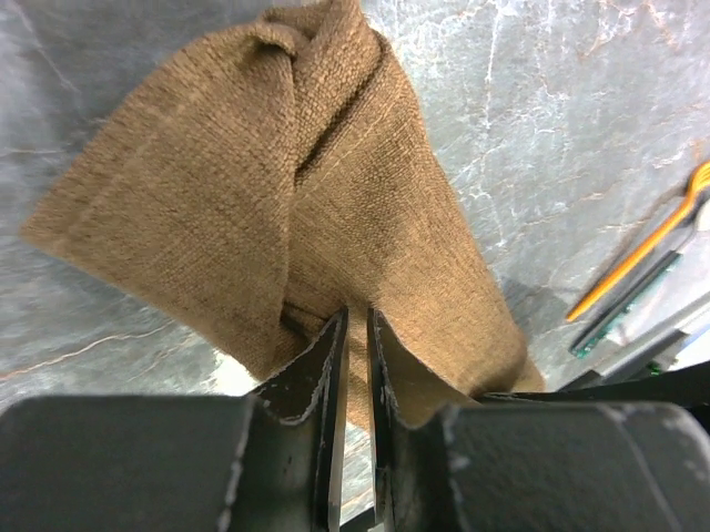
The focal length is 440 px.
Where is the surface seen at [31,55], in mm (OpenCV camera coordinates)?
(-63, -40, 82)

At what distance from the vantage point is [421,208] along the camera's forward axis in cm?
13.7

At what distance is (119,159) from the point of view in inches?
3.54

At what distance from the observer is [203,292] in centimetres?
11.4

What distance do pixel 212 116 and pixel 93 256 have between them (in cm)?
4.2

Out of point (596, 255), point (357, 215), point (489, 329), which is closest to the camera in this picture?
point (357, 215)

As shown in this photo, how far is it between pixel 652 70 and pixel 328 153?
0.195 metres

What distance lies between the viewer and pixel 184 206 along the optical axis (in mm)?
100

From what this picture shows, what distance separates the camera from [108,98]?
9.2cm

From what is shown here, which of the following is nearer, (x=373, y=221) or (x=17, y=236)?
(x=17, y=236)

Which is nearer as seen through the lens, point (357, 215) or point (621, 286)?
point (357, 215)

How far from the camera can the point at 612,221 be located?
0.855 ft

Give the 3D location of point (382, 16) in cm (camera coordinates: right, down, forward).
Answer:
(0.6, -6.9, 11.9)

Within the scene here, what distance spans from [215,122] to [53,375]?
0.260ft

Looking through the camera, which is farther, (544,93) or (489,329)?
(489,329)

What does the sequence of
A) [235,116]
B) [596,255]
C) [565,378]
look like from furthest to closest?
[565,378]
[596,255]
[235,116]

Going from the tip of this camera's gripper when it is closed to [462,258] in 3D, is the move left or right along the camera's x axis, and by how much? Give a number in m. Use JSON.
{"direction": "right", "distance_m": 0.040}

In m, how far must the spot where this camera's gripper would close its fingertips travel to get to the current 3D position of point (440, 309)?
0.041

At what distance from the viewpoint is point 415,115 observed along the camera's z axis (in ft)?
0.385

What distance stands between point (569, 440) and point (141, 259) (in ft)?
0.324

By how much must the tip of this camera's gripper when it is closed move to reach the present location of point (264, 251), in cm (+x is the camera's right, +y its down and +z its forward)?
(-2.3, -2.3, -3.6)

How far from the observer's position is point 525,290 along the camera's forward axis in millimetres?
236

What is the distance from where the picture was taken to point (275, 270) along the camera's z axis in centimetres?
11.8

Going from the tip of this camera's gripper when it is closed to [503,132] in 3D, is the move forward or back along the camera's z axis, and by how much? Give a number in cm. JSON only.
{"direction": "forward", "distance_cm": 1.9}

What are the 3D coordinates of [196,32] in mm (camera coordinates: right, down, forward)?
(-37, -52, 96)

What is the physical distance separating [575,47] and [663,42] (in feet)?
0.237
